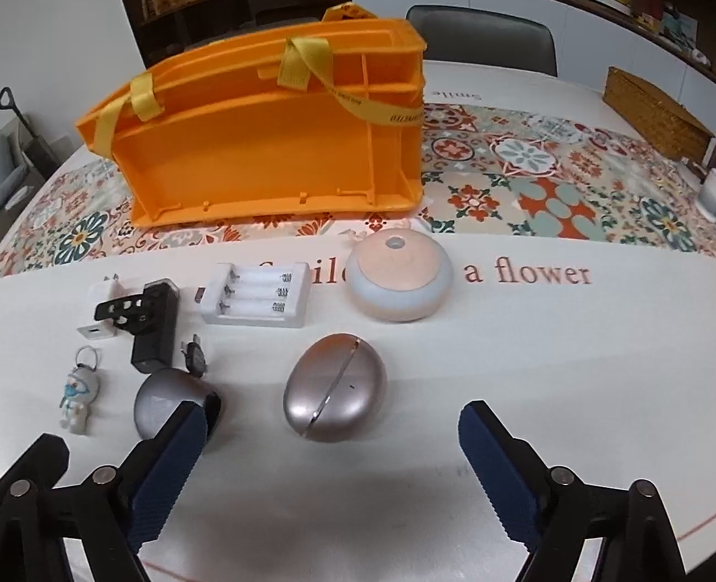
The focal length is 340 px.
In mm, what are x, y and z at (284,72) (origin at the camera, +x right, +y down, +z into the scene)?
(-42, -137, 176)

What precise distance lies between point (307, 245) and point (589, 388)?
9.37 inches

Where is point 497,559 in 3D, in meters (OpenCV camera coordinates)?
(0.079, 0.140, 0.128)

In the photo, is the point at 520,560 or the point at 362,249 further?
the point at 362,249

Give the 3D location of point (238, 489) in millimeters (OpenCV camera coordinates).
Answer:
(-66, 112, 160)

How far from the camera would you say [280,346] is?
0.217 m

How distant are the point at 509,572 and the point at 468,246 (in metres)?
0.231

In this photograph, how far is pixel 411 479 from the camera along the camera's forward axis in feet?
0.531

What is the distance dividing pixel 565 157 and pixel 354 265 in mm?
332

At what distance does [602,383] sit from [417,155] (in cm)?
22.6

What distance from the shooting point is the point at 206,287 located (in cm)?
23.1

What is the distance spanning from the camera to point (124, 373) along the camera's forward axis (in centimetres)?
20.7

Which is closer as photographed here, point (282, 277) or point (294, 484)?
point (294, 484)

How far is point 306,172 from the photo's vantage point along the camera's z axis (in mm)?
264

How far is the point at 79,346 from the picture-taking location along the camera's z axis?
0.736 ft

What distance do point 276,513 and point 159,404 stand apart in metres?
0.091

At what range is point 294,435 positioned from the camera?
0.181 m

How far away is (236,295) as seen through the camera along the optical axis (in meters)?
0.239

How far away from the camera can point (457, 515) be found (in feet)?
0.482

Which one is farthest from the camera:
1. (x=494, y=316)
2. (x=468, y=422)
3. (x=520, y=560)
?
(x=494, y=316)

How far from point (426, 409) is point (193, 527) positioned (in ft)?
0.511

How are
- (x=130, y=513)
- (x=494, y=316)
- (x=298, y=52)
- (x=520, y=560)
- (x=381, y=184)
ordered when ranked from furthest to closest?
(x=381, y=184) → (x=494, y=316) → (x=298, y=52) → (x=520, y=560) → (x=130, y=513)
